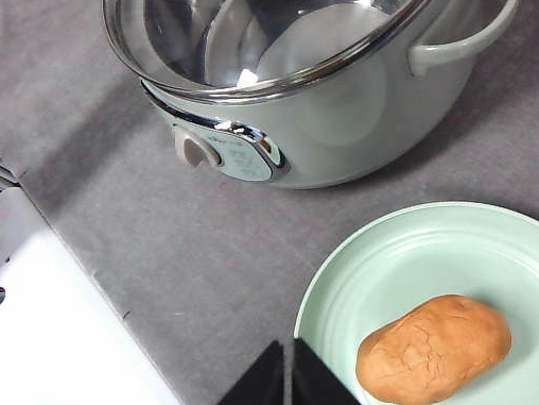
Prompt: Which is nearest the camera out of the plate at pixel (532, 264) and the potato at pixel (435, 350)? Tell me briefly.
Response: Going with the potato.

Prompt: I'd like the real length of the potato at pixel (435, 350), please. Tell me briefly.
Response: Somewhere around 0.089 m.

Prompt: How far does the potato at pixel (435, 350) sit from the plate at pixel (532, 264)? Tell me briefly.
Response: Around 0.098 m, point to point.

